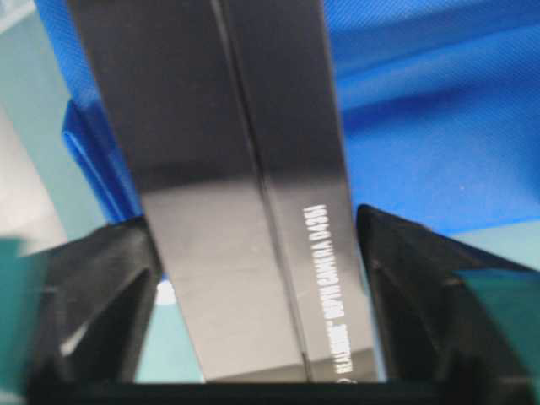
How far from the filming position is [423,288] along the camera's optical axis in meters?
0.110

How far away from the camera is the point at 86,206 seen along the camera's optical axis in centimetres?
19.8

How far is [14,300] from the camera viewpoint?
3.69 inches

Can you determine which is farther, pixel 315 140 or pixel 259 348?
pixel 259 348

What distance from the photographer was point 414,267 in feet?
0.377

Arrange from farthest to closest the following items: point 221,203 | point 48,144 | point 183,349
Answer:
1. point 183,349
2. point 48,144
3. point 221,203

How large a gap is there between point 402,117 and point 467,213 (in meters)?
0.058

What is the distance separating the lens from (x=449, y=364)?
0.328ft

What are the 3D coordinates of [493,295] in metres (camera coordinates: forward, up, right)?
(0.092, -0.017, 0.040)

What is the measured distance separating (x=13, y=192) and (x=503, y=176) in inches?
7.61

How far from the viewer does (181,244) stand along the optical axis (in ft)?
0.446

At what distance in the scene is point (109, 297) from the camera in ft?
0.388

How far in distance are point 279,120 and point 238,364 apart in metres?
0.076

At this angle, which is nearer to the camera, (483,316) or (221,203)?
(483,316)

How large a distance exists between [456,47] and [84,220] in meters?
0.155

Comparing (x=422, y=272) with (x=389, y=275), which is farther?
(x=389, y=275)

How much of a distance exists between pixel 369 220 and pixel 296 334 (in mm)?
38

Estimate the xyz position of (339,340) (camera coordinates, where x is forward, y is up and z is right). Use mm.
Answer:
(155, -41, 23)

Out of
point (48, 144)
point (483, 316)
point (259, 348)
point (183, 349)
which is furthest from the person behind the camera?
point (183, 349)

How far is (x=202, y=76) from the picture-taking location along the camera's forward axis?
0.116 metres

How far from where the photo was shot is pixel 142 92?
11.6 centimetres

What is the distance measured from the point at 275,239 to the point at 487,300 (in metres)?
0.058

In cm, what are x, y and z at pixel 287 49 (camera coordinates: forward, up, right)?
(11.4, 3.2, 0.6)
